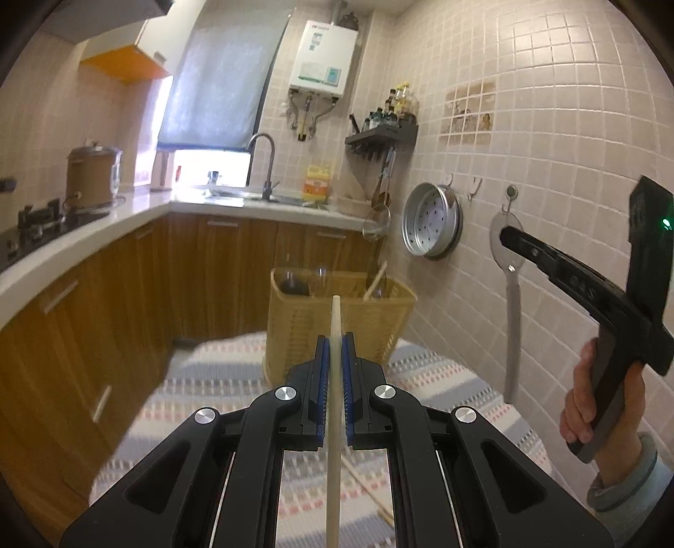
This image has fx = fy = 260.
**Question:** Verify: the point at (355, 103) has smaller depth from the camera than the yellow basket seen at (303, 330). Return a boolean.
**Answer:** false

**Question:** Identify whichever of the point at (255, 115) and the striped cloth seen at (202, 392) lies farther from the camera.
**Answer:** point at (255, 115)

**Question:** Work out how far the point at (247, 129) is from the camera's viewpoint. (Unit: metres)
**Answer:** 1.372

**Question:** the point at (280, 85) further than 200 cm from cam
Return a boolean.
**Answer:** false

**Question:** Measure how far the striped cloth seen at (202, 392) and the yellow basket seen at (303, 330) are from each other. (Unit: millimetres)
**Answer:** 158

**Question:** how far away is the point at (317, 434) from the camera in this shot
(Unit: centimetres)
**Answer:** 6.5

